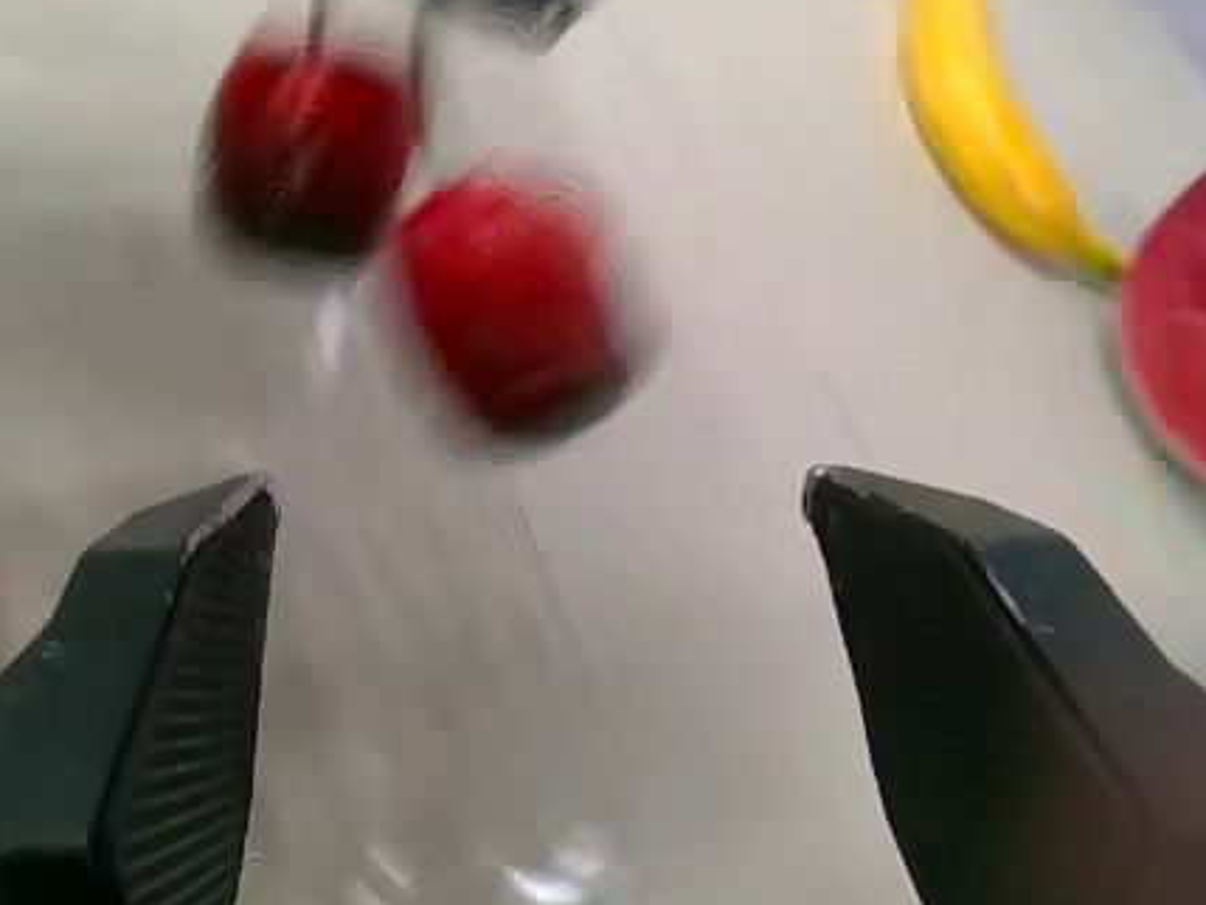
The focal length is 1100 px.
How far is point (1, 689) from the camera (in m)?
0.066
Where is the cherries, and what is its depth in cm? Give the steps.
Location: (510, 302)
Edges: (455, 178), (570, 432)
Span in pixels = √((570 - 455)² + (432 - 178)²) = 279 px
Physical span ≈ 3.2 cm
Distance from the camera = focal length · physical span / span in pixels = 1100 · 3.2 / 279 = 12.6 cm
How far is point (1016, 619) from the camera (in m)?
0.067
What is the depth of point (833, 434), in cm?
34.2
